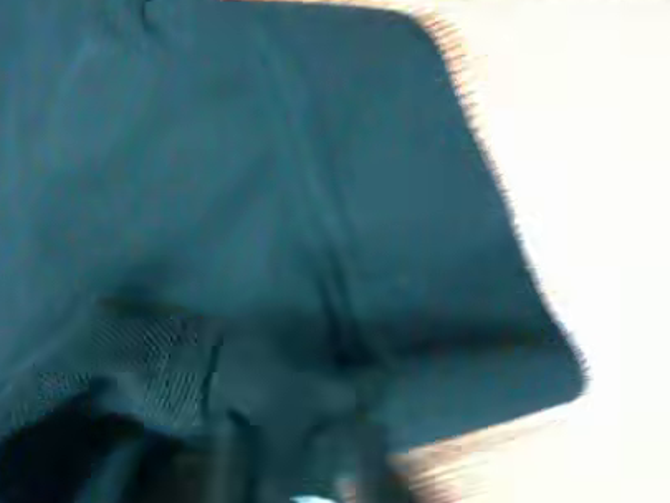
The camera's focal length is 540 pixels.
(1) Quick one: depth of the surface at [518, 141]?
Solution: 0.179 meters
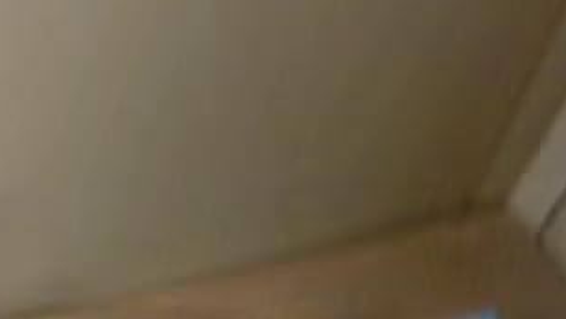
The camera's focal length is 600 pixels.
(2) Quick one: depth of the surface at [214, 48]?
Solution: 0.279 meters
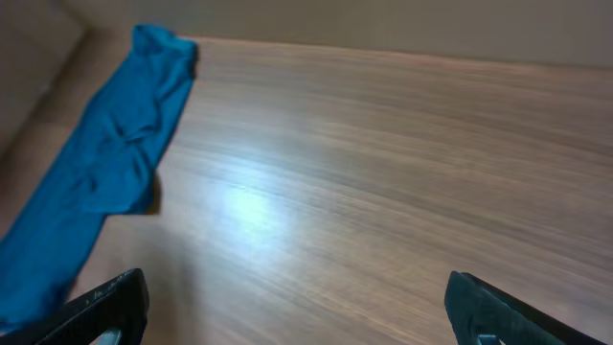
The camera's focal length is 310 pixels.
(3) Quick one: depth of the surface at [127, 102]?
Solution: 0.623 meters
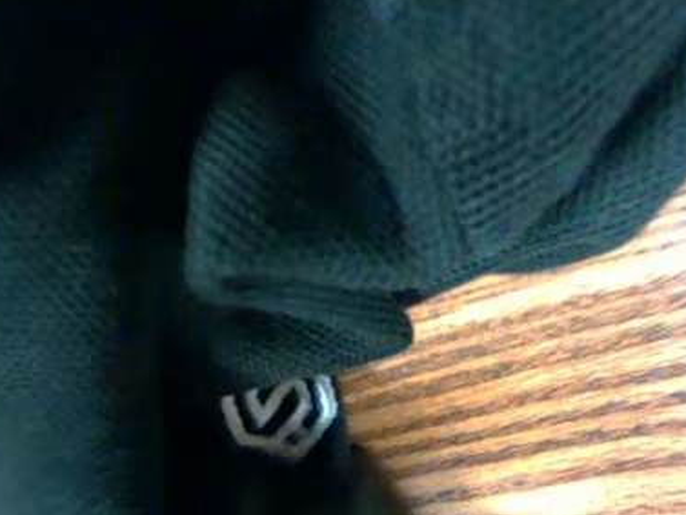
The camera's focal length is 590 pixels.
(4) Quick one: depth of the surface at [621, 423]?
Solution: 0.081 meters
